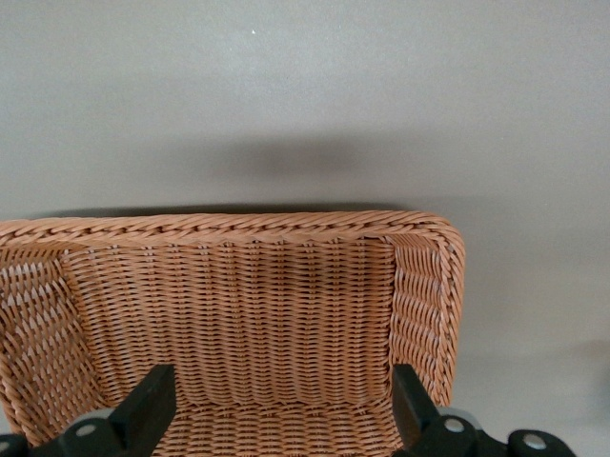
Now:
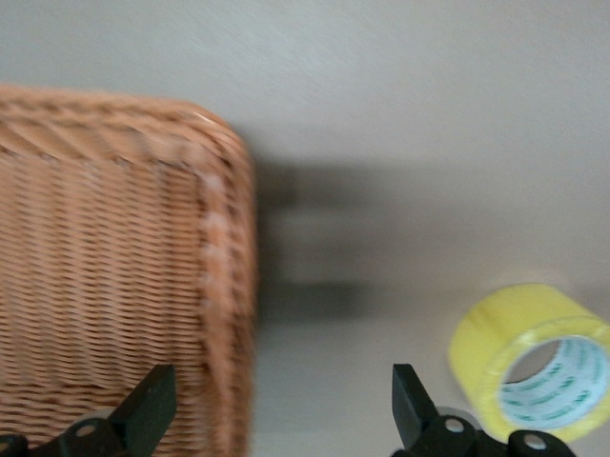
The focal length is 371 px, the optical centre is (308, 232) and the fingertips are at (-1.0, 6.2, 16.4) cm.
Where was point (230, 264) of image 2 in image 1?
[446, 315]
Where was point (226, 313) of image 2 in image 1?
[440, 349]
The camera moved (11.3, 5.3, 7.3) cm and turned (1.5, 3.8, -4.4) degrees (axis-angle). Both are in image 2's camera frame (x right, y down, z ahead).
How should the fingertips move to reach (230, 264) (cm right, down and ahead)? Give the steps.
Match in image 1: (446, 315)
Lens distortion: small
With the camera's turn undone = (446, 315) rotated by (-1.5, -3.8, 4.4) degrees = (412, 333)
Disparity in x = 412 - 230 = 182 px
Pixels from centre = 412 - 308 = 104 px
Depth = (focal length × move right - pixels from centre × move ahead) / disparity = (371 × 11.3 - 104 × 7.3) / 182 = (4192.3 - 759.2) / 182 = 3433.1 / 182 = 18.9 cm
Right of the camera = (x - centre x) × depth / focal length = (230 - 308) × 18.9 / 371 = -4.0 cm
Down from the camera = (y - centre y) × depth / focal length = (264 - 232) × 18.9 / 371 = 1.6 cm
Offset = (right, down, depth) - fingertips = (-4.0, 1.6, 18.9) - (-1.0, 6.2, 16.4) = (-3.0, -4.6, 2.5) cm
Between the fingers? no
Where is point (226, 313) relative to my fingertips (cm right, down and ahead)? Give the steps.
Match in image 1: (440, 349)
Lens distortion: small
With the camera's turn undone = (440, 349) rotated by (-1.5, -3.8, 4.4) degrees = (404, 366)
Disparity in x = 404 - 226 = 178 px
Pixels from centre = 404 - 308 = 96 px
Depth = (focal length × move right - pixels from centre × move ahead) / disparity = (371 × 11.3 - 96 × 7.3) / 178 = (4192.3 - 700.8) / 178 = 3491.5 / 178 = 19.6 cm
Right of the camera = (x - centre x) × depth / focal length = (226 - 308) × 19.6 / 371 = -4.3 cm
Down from the camera = (y - centre y) × depth / focal length = (313 - 232) × 19.6 / 371 = 4.3 cm
Offset = (right, down, depth) - fingertips = (-4.3, 4.3, 19.6) - (-1.0, 6.2, 16.4) = (-3.3, -1.9, 3.2) cm
Between the fingers? no
